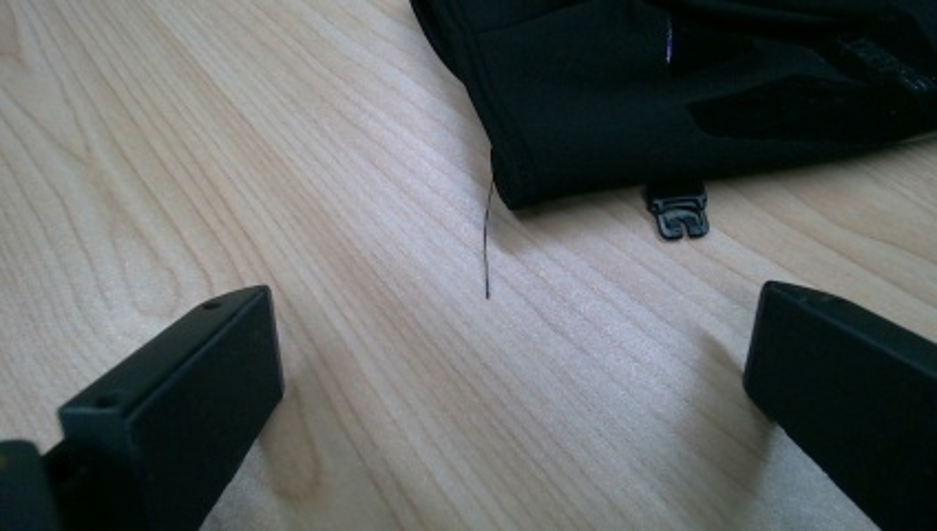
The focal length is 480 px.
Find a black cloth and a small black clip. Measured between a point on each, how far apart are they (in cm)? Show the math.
Black cloth: at (633, 94), depth ≈ 11.9 cm
Small black clip: at (675, 200), depth ≈ 11.5 cm
Difference in the image plane ≈ 2.8 cm
Depth difference = 11.9 - 11.5 = 0.4 cm
Straight-line distance = √(difference in the image plane² + depth difference²) = √(2.8² + 0.4²) = 2.8 cm
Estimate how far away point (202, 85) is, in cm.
13.5
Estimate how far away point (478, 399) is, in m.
0.10
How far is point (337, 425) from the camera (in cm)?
9.3
